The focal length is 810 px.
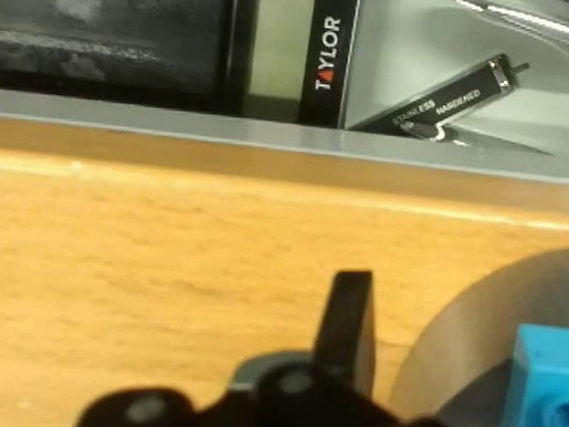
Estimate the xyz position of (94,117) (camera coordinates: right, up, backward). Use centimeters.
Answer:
(-5.5, 2.8, -26.3)

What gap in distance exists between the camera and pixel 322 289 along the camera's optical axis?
219mm

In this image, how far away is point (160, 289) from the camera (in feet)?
0.739

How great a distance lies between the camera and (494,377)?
168 mm

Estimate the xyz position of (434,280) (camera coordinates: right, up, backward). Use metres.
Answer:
(0.040, -0.018, -0.213)

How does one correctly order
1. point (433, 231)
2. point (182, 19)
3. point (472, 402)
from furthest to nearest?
point (182, 19), point (433, 231), point (472, 402)

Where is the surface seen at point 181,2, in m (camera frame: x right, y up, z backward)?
(-0.037, 0.079, -0.327)

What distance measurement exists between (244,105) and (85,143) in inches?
4.59

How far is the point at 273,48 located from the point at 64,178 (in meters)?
0.136

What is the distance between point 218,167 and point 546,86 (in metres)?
0.180

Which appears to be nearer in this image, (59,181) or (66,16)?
(59,181)

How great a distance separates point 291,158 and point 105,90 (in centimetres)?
13.0

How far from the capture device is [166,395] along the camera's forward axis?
114 millimetres

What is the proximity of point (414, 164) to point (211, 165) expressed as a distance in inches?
2.37

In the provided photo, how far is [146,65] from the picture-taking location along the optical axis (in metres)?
0.335

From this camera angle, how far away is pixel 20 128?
24.5 centimetres

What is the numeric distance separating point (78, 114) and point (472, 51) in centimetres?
16.2

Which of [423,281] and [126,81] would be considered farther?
[126,81]

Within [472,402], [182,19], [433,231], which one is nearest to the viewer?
[472,402]

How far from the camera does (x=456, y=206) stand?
207mm

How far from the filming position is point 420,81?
13.63 inches

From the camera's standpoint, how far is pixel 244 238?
217 mm

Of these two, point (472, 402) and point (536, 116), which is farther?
point (536, 116)
